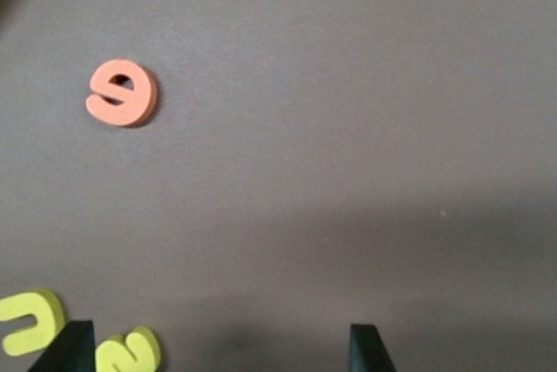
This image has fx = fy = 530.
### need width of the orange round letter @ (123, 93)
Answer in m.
0.026

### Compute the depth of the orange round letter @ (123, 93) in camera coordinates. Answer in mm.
206

